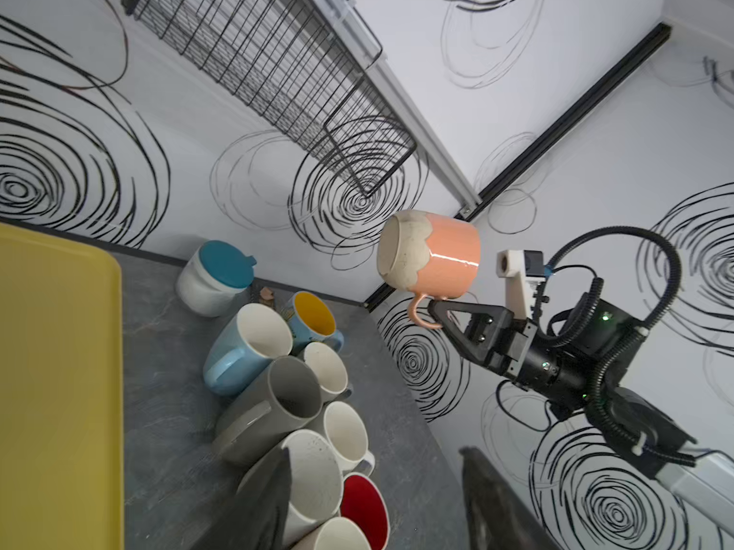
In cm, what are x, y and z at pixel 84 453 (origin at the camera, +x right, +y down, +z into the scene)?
(-25.6, 15.2, 29.9)

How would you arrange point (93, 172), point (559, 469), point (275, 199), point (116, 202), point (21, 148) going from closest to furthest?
1. point (21, 148)
2. point (93, 172)
3. point (116, 202)
4. point (275, 199)
5. point (559, 469)

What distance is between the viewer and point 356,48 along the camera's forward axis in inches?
16.38

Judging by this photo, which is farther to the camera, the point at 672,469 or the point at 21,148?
the point at 21,148

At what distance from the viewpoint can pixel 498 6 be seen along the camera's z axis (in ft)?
1.636

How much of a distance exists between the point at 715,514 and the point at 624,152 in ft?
2.208

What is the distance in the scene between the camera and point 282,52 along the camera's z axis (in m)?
0.397

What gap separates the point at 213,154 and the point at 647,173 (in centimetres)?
85.3

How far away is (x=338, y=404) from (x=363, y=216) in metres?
0.400

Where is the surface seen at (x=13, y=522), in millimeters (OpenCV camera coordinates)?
(-263, 173, 246)

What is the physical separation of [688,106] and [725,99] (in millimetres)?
54

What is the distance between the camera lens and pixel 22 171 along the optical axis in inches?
15.39

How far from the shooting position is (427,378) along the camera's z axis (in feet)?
2.850

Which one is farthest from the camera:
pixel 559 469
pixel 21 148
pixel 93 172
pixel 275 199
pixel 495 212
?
pixel 495 212

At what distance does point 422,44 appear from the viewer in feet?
1.596

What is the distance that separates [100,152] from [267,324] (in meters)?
0.289

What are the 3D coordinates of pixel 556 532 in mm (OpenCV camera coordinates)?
(393, 497, 646)

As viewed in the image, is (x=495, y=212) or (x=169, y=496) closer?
(x=169, y=496)

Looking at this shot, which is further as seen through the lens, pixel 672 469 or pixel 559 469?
pixel 559 469

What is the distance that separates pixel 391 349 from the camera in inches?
37.41

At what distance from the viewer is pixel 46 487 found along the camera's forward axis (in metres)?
0.269

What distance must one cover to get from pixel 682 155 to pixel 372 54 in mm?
683

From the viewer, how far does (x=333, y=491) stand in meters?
0.363
